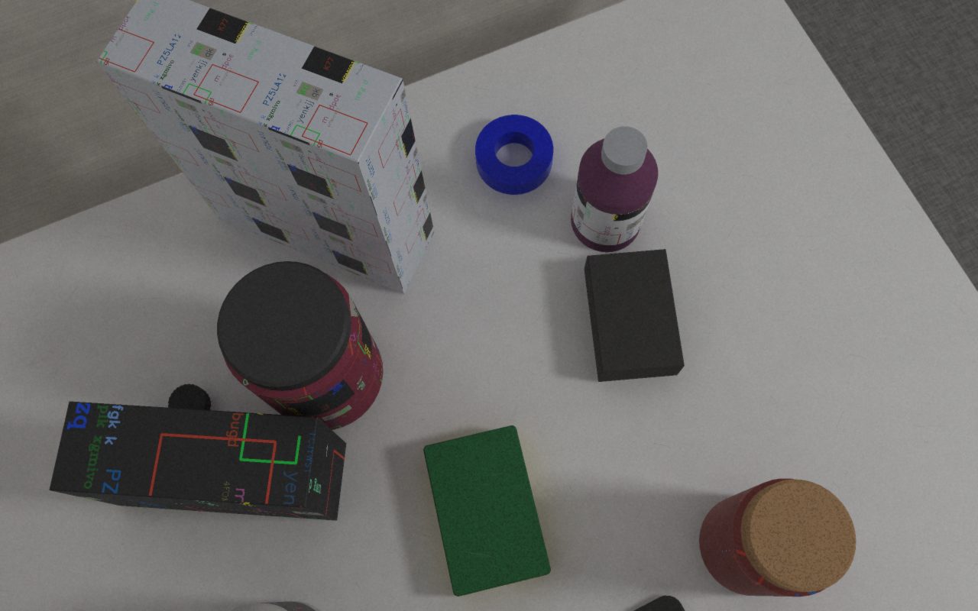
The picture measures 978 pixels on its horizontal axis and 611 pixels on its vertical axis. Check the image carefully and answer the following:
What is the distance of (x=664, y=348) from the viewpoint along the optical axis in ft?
2.078

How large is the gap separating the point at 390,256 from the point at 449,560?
216 mm

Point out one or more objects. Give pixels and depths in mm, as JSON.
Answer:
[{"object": "jar", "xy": [778, 539], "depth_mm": 500}]

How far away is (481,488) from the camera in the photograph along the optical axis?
0.608 m

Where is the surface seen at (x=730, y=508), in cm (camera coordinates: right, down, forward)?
(15.4, 13.0, 54.9)

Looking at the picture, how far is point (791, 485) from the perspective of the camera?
1.671 feet

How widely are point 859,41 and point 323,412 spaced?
1677 mm

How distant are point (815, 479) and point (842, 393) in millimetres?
70

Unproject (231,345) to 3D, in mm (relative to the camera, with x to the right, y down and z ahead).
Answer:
(-158, 25, 528)

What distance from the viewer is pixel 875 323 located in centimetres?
66.8

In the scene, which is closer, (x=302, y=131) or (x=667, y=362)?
(x=302, y=131)

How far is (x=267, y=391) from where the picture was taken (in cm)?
53.6

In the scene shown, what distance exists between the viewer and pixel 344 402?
0.592 m

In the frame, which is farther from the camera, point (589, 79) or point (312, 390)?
point (589, 79)

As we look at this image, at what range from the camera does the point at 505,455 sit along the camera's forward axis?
2.018ft

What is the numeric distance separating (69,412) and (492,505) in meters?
0.286

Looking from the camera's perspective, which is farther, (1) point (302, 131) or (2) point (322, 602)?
(2) point (322, 602)

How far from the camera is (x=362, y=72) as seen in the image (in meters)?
0.490
